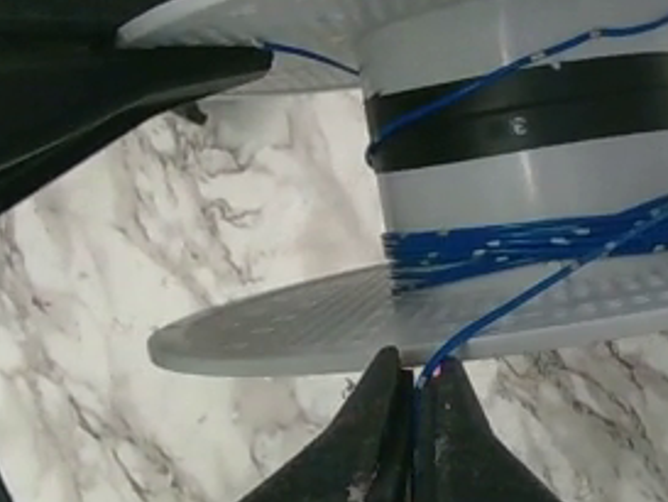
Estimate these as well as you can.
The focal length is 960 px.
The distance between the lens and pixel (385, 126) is 0.22 m.
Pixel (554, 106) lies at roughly 0.19 m from the camera.
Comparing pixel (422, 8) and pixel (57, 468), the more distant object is pixel (57, 468).
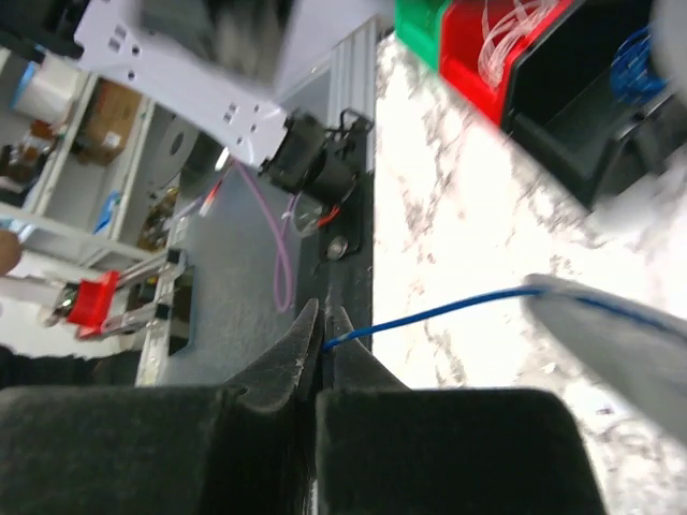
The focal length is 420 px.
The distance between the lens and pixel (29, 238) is 1.97 m.
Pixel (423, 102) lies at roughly 0.51 m from the camera.
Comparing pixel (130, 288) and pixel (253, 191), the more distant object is pixel (130, 288).
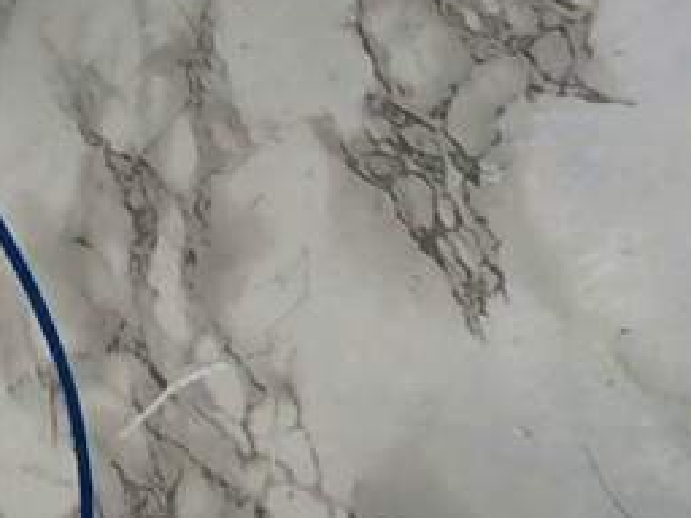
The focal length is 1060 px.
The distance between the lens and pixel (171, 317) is 0.26 m.
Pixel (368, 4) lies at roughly 0.28 m from the camera.
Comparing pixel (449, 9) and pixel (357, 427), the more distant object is pixel (449, 9).
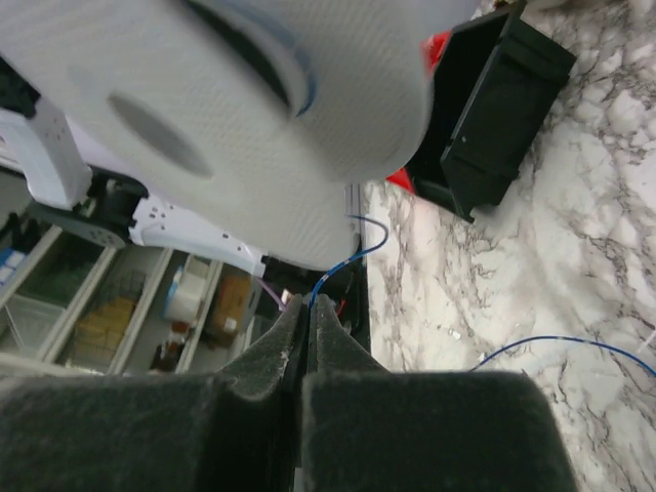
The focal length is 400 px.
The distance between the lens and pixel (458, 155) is 0.35 m.
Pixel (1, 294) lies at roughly 2.05 m from the camera.
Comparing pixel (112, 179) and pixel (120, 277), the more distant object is pixel (120, 277).
